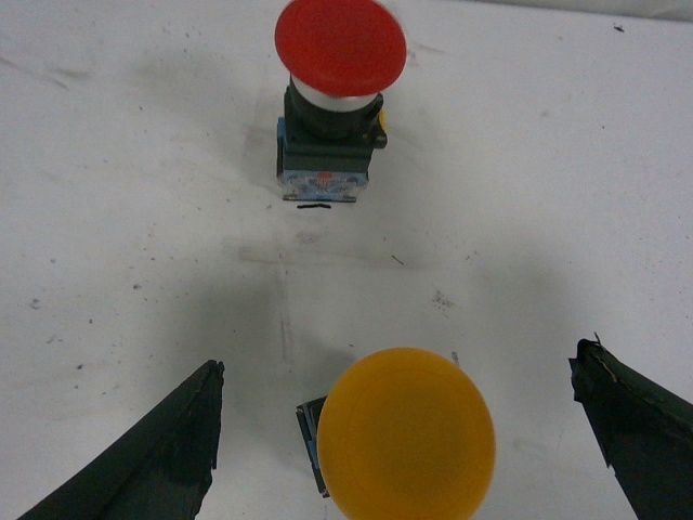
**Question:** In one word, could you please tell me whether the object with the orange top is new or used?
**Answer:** Unknown

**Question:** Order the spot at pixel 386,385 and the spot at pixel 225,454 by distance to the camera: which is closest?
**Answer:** The spot at pixel 386,385.

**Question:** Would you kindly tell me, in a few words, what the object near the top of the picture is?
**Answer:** A red mushroom-style push button

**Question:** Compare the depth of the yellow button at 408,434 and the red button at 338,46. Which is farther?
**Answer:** The red button.

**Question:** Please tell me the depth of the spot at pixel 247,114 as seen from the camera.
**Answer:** 19.4 cm.

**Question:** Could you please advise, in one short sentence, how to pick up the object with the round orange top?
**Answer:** Grip it gently by its sides and avoid pressing down on the top.

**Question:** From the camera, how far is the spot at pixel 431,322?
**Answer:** 17.6 cm.

